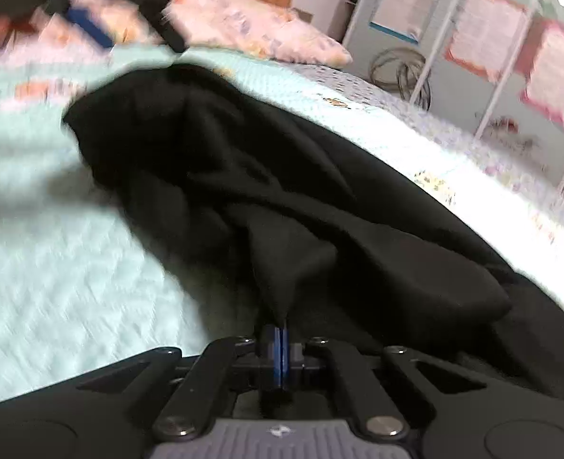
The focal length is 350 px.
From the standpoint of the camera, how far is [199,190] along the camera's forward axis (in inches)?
8.00

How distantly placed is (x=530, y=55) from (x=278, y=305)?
2.763m

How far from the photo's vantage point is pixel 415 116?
50.49 inches

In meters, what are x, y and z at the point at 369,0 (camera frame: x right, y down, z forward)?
(0.734, -1.931, 2.470)

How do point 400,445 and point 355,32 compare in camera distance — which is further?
point 355,32

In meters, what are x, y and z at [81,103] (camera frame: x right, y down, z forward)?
(-0.138, -0.088, 0.207)

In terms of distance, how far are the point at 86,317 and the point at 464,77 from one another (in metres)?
2.785

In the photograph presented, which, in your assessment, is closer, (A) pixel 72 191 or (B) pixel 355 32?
(A) pixel 72 191

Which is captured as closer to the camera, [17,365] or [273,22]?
[17,365]

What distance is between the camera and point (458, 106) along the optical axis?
2311 millimetres

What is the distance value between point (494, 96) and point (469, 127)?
1.058 feet

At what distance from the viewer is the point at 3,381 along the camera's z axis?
0.117 m

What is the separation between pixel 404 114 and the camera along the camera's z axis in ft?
4.007

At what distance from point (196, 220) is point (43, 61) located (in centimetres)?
64.7

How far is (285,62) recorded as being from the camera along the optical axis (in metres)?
1.439

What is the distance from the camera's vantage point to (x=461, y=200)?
562 millimetres

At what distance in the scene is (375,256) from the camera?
0.542 ft
